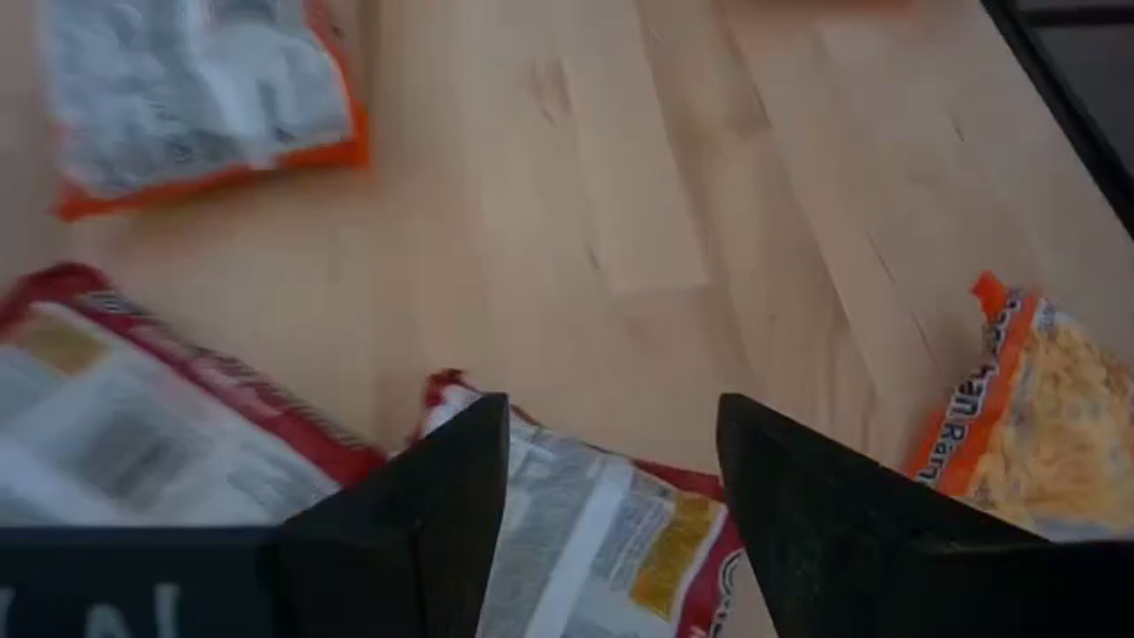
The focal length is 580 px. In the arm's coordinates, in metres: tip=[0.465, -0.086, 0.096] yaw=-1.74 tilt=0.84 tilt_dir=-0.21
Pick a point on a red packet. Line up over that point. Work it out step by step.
Red packet: pixel (603, 534)
Spot straight below the gripper: (595, 493)
Gap right in the image ≈ 0.003 m
Gap up in the image ≈ -0.011 m
Image right, in the arm's axes = (cos(yaw), sin(yaw)) = (cos(-1.74), sin(-1.74)) = (-0.168, -0.986)
Image up, in the arm's axes = (-sin(yaw), cos(yaw)) = (0.986, -0.168)
Move = gap right × image right + gap up × image up = 0.003 × (-0.168, -0.986) + (-0.011) × (0.986, -0.168) = (-0.011, -0.001) m
Target = tip + move = (0.465, -0.086) + (-0.011, -0.001) = (0.454, -0.087) m
Distance to move = √((-0.011)² + (-0.001)²) = 0.011 m
Already lined up (within 0.02 m)? 0.011 < 0.02, so yes
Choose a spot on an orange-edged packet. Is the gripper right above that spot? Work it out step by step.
Orange-edged packet: pixel (197, 89)
Spot straight below the gripper: (595, 493)
Gap right in the image ≈ -0.142 m
Gap up in the image ≈ 0.134 m
Image right, in the arm's axes = (cos(yaw), sin(yaw)) = (cos(-1.74), sin(-1.74)) = (-0.168, -0.986)
Image up, in the arm's axes = (-sin(yaw), cos(yaw)) = (0.986, -0.168)
Move = gap right × image right + gap up × image up = -0.142 × (-0.168, -0.986) + 0.134 × (0.986, -0.168) = (0.156, 0.117) m
Target = tip + move = (0.465, -0.086) + (0.156, 0.117) = (0.621, 0.031) m
Distance to move = √(0.156² + 0.117²) = 0.195 m
Lined up (within 0.02 m)? 0.195 ≥ 0.02, so no
